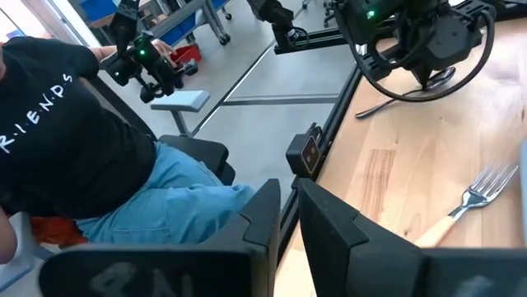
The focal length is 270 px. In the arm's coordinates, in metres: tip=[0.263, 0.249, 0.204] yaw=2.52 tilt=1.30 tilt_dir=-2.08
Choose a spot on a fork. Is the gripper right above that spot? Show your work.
Fork: pixel (482, 192)
Going straight down, the gripper lands: below the image
Offset right in the image ~ 0.160 m
Offset up in the image ~ 0.125 m
Image right, in the arm's axes = (cos(yaw), sin(yaw)) = (cos(2.52), sin(2.52)) = (-0.813, 0.582)
Image up, in the arm's axes = (-sin(yaw), cos(yaw)) = (-0.582, -0.813)
Move = offset right * image right + offset up * image up = 0.160 * (-0.813, 0.582) + 0.125 * (-0.582, -0.813) = (-0.203, -0.009) m
New position = tip + move = (0.263, 0.249) + (-0.203, -0.009) = (0.060, 0.240) m
Length of the move = sqrt((-0.203)**2 + (-0.009)**2) = 0.203 m
Lined up (within 0.02 m)? 0.203 >= 0.02, so no
